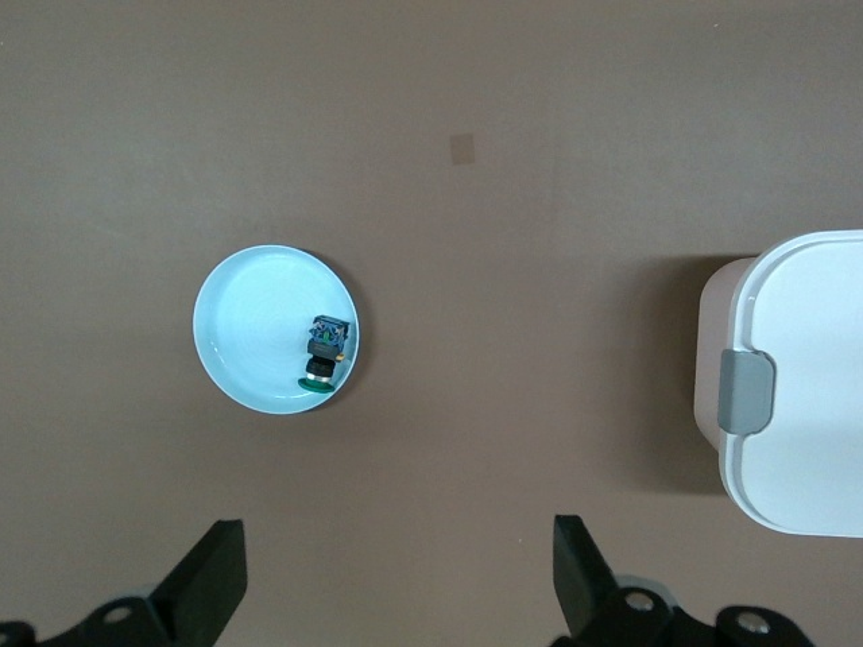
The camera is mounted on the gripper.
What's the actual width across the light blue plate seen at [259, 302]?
about 18.3 cm

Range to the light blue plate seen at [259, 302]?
about 57.2 cm

